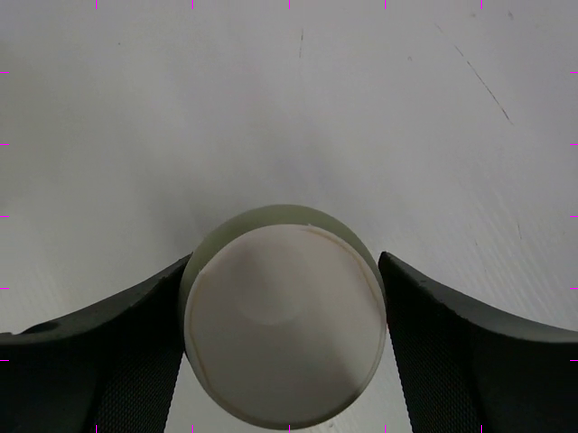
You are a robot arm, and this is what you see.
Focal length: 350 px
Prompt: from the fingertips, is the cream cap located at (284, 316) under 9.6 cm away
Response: Yep

